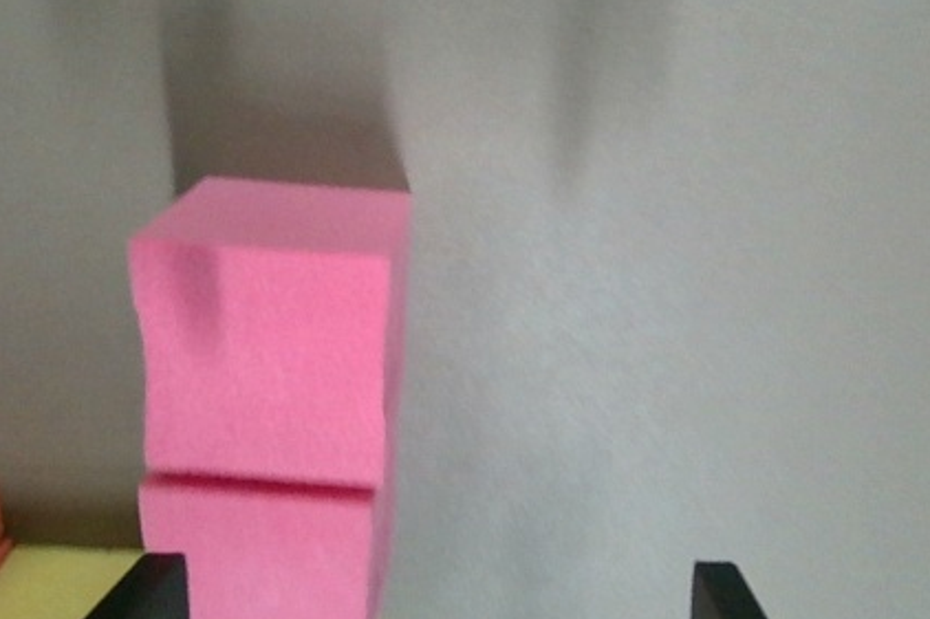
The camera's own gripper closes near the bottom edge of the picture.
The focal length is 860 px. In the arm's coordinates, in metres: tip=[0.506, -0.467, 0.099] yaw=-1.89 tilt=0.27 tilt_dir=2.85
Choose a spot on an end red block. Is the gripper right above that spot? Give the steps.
End red block: at (274, 329)
Going straight down, the gripper lands at: (458, 364)
Error right in the image ≈ -0.037 m
Error up in the image ≈ 0.042 m
Image right, in the arm's axes = (cos(yaw), sin(yaw)) = (cos(-1.89), sin(-1.89)) = (-0.314, -0.949)
Image up, in the arm's axes = (-sin(yaw), cos(yaw)) = (0.949, -0.314)
Move = error right * image right + error up * image up = -0.037 * (-0.314, -0.949) + 0.042 * (0.949, -0.314) = (0.051, 0.022) m
Goal = tip + move = (0.506, -0.467) + (0.051, 0.022) = (0.557, -0.445) m
Length of the move = sqrt(0.051^2 + 0.022^2) = 0.056 m
Lined up (within 0.02 m)? 0.056 >= 0.02, so no
